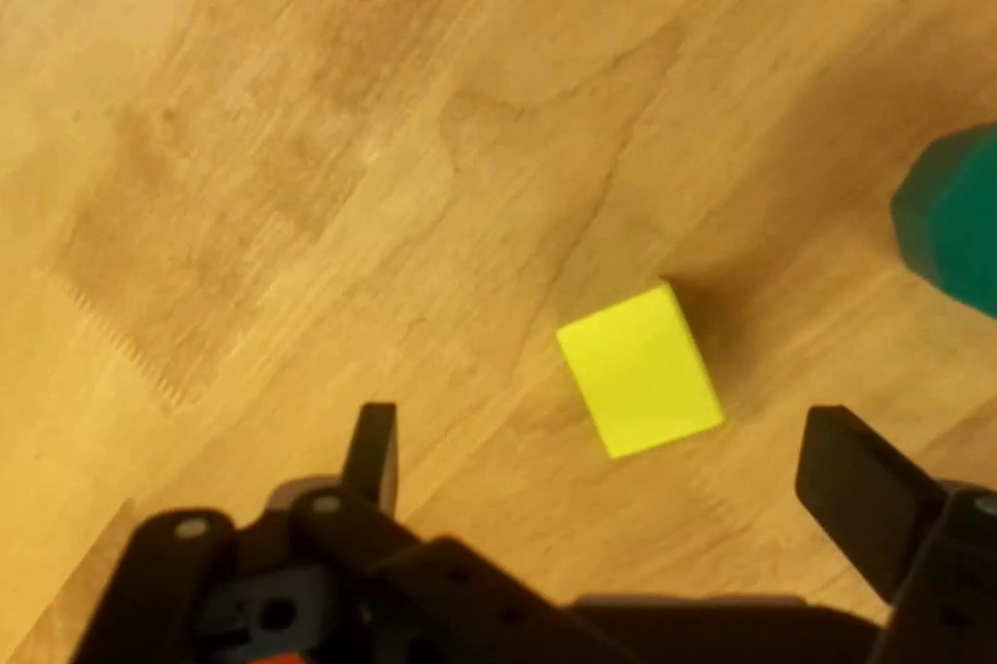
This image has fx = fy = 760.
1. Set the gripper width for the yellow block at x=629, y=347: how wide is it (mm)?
28 mm or so.
